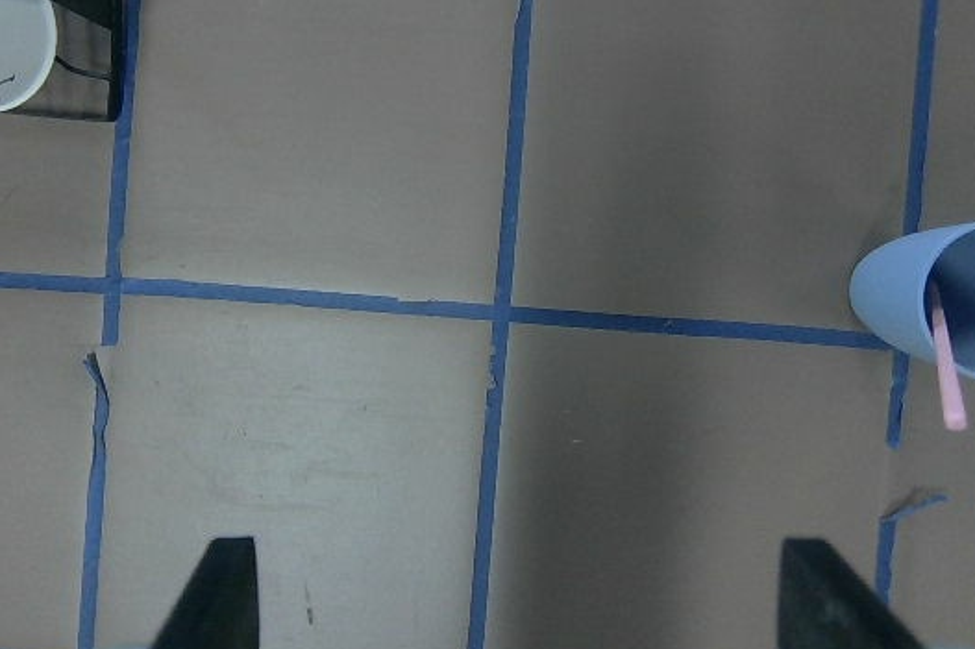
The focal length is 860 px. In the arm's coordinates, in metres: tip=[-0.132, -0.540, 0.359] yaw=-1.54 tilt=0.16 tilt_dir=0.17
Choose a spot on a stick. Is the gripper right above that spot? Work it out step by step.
Stick: at (948, 376)
Where the gripper would land: (485, 374)
Gap right in the image ≈ 0.221 m
Gap up in the image ≈ 0.006 m
Image right, in the arm's axes = (cos(yaw), sin(yaw)) = (cos(-1.54), sin(-1.54)) = (0.031, -1.000)
Image up, in the arm's axes = (-sin(yaw), cos(yaw)) = (1.000, 0.031)
Move = gap right · image right + gap up · image up = 0.221 · (0.031, -1.000) + 0.006 · (1.000, 0.031) = (0.013, -0.221) m
New position = tip + move = (-0.132, -0.540) + (0.013, -0.221) = (-0.119, -0.761) m
Length of the move = √(0.013² + (-0.221)²) = 0.221 m
Lined up (within 0.02 m)? 0.221 ≥ 0.02, so no
